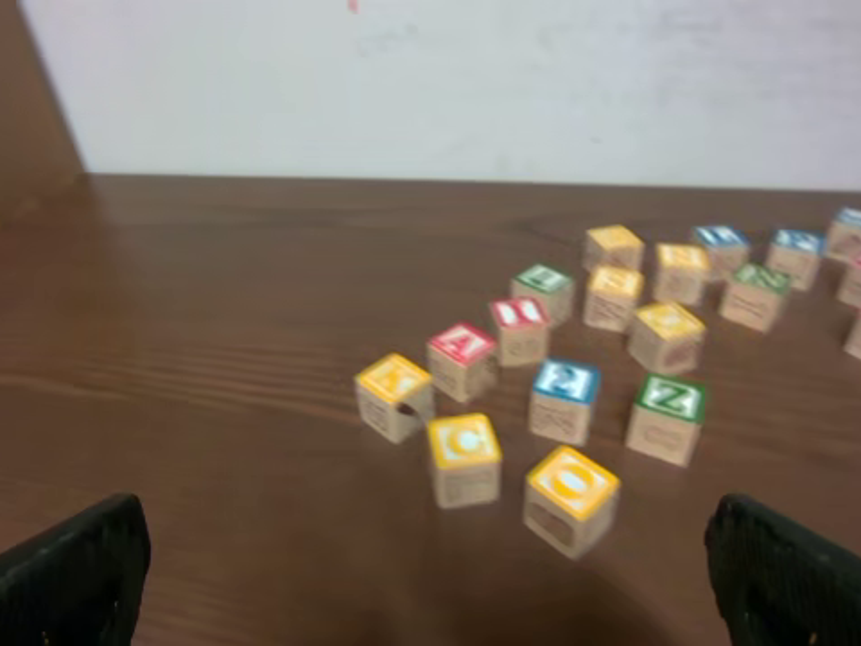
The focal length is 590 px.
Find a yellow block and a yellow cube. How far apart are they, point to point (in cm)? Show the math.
Yellow block: pixel (567, 478), depth ~ 25.3 cm
Yellow cube: pixel (463, 440), depth ~ 27.3 cm
Offset across the image ~ 4.6 cm
Depth offset = 27.3 - 25.3 = 2.0 cm
Straight-line distance = sqrt(offset across the image**2 + depth offset**2) = sqrt(4.6**2 + 2.0**2) = 5.0 cm
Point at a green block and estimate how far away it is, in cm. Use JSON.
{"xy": [675, 397], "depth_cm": 29.0}
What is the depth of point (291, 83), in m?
0.580
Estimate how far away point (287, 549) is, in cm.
26.5
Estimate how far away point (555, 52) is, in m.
0.519
